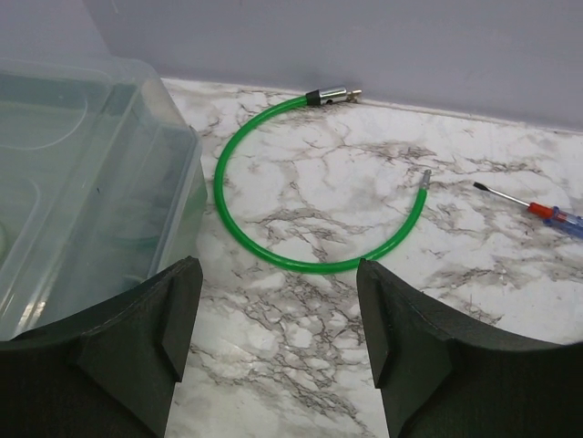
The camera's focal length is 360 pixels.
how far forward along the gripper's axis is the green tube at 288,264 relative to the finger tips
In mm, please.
151 millimeters

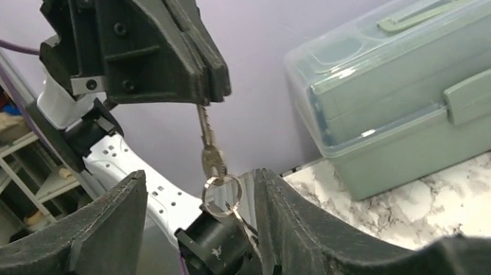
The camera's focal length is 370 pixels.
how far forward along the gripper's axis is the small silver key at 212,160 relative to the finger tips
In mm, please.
7 millimeters

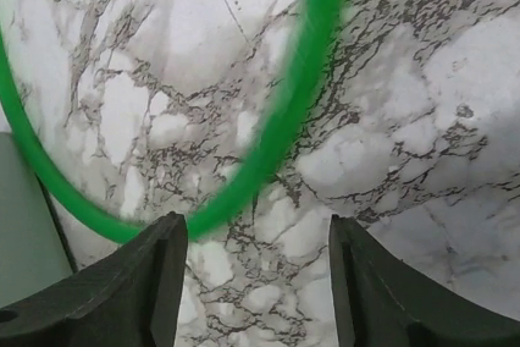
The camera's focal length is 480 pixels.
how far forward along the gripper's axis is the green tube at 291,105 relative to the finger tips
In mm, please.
49 millimeters

